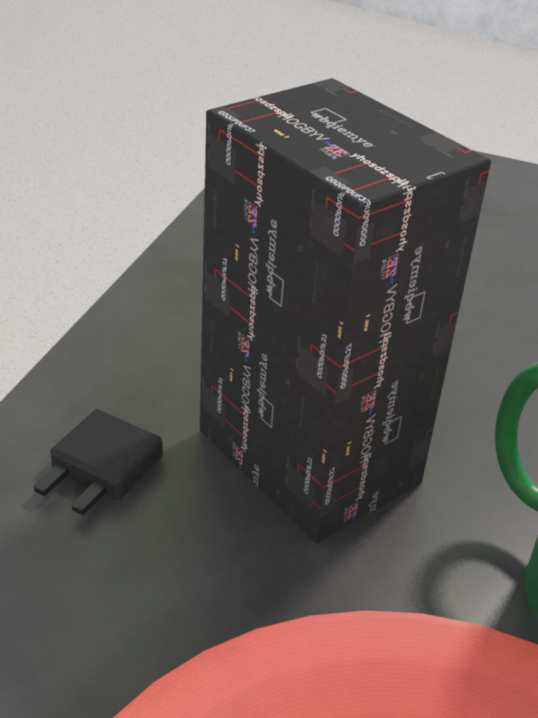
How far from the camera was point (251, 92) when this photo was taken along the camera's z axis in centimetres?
291.1

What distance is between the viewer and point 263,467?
18.06 inches

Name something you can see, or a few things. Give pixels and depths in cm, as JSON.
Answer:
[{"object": "plug", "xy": [101, 458], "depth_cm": 45.9}]

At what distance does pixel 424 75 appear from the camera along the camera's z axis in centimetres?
309.8

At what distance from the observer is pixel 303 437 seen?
42.1 cm

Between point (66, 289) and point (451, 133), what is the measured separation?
1.28 metres

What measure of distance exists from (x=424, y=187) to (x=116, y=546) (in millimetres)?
208

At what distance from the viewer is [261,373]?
43.1 centimetres

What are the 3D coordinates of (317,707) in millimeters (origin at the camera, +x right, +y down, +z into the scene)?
(18, 131, 367)

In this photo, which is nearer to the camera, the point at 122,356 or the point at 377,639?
the point at 377,639

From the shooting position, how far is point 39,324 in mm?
1933

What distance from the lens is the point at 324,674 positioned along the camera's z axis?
0.38m

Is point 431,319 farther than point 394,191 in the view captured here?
Yes

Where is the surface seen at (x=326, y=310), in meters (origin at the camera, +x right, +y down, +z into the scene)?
(0.022, -0.019, 0.375)

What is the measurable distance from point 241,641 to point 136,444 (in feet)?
0.41

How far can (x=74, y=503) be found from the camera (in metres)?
0.44

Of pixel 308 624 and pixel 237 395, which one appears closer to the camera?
pixel 308 624

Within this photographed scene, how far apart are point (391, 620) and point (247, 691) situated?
65 millimetres
